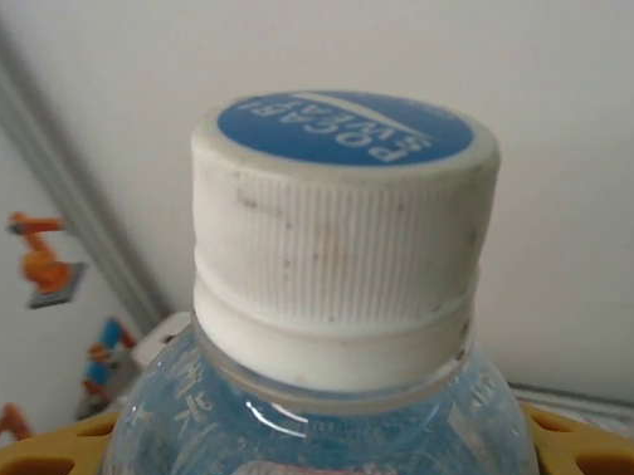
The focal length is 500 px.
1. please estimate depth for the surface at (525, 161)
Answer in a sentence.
The depth of the surface at (525, 161) is 50.6cm.
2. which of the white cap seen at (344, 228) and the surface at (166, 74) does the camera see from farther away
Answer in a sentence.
Ranking the white cap seen at (344, 228) and the surface at (166, 74) by depth, the farther comes out as the surface at (166, 74).
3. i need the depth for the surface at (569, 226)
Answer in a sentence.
Relative to the camera, the surface at (569, 226) sits at a depth of 52.5cm.
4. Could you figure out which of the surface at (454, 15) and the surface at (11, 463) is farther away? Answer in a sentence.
Between the surface at (454, 15) and the surface at (11, 463), the one lying at greater depth is the surface at (454, 15).
